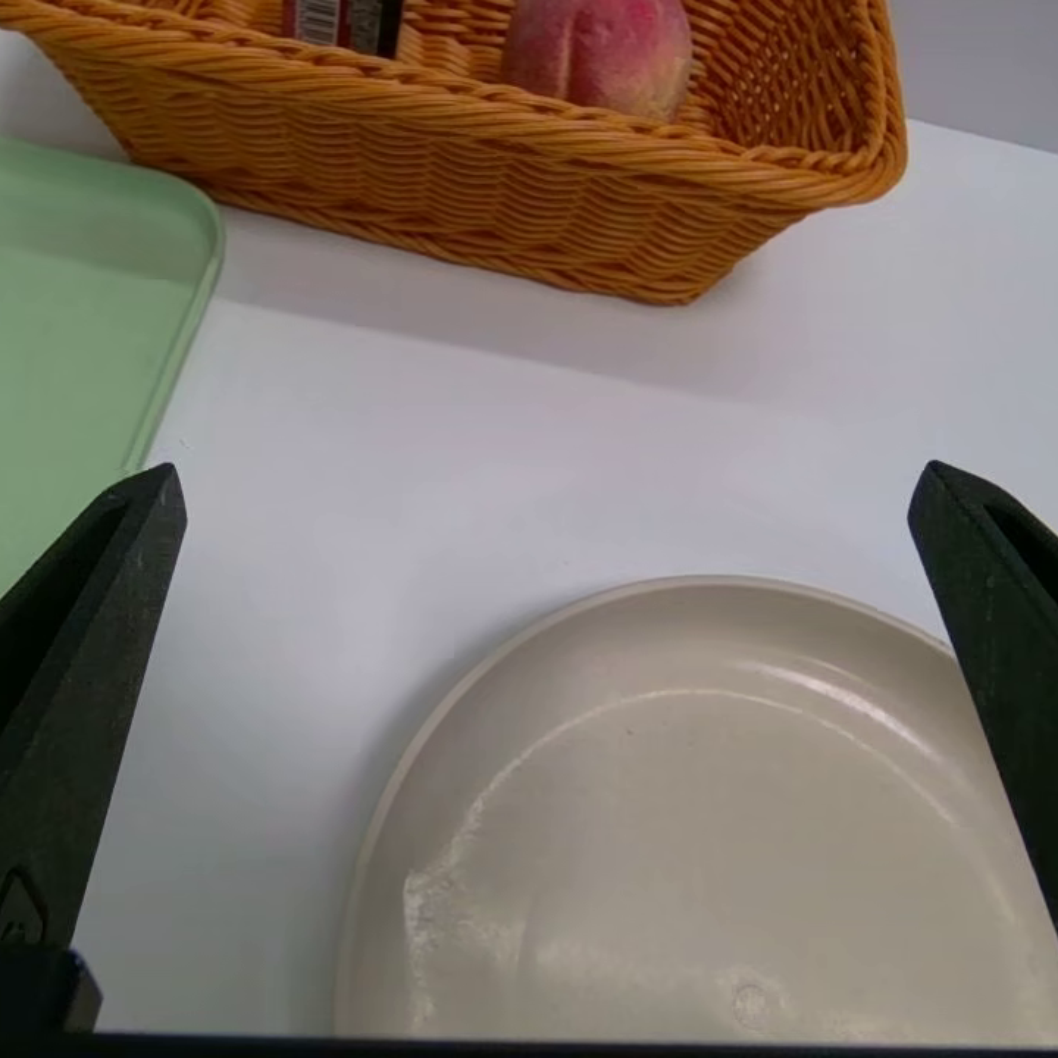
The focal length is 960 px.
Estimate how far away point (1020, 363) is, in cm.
38.9
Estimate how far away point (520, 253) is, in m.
0.354
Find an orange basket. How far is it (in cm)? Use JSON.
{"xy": [398, 152], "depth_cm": 30.9}
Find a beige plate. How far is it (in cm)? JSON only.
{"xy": [692, 847], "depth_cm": 25.0}
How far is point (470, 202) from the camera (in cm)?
33.0
